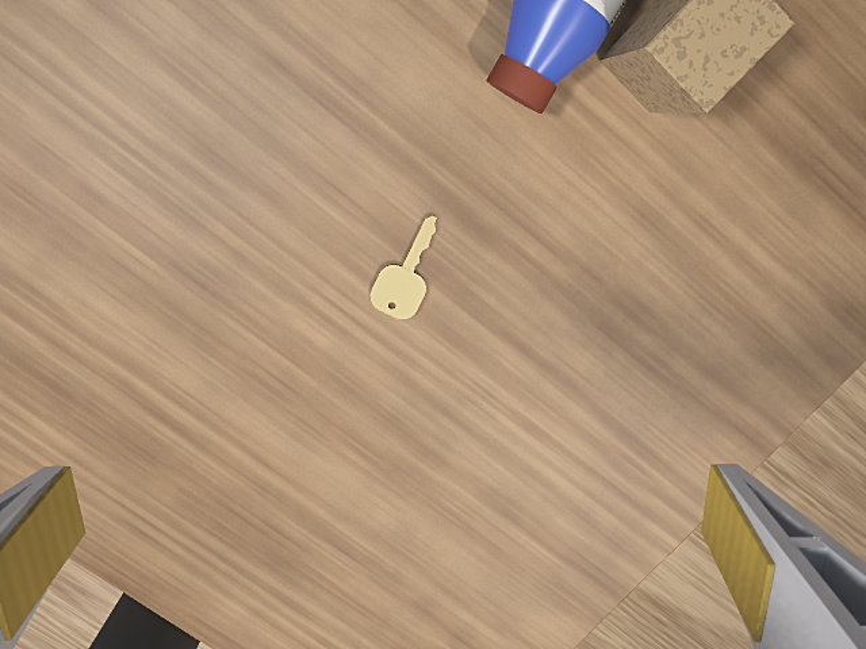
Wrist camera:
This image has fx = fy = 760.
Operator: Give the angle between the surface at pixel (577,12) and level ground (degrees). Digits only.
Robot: 9
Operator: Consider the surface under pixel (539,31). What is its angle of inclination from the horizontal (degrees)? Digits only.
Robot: 29
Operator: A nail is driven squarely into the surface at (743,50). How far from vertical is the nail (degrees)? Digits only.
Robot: 0
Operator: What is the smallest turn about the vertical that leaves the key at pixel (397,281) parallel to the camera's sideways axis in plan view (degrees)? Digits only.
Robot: 64
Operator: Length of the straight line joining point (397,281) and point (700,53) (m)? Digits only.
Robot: 0.177
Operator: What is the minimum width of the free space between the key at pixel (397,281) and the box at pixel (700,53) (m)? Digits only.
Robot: 0.108
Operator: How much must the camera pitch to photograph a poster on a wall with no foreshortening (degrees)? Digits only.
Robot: 74
